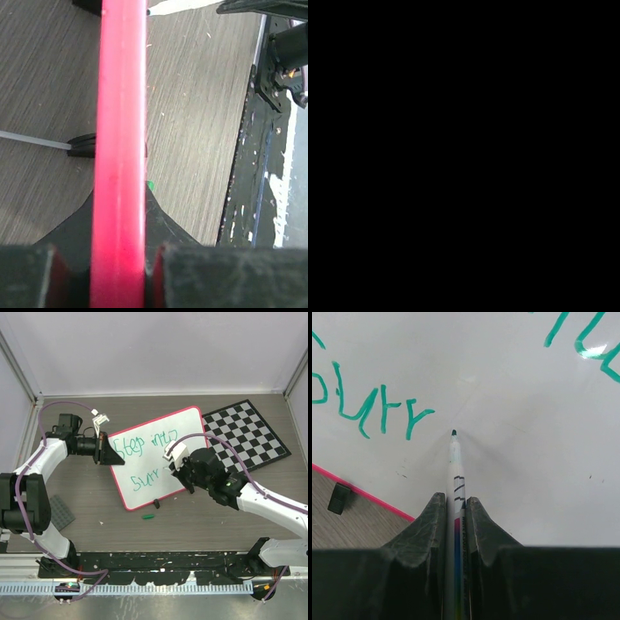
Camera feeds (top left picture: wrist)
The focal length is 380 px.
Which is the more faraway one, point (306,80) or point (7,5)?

Point (306,80).

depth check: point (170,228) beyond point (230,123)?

No.

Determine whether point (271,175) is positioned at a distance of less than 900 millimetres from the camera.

Yes.

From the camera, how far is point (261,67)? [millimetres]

575 millimetres.

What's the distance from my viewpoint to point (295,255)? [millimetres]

35 millimetres.

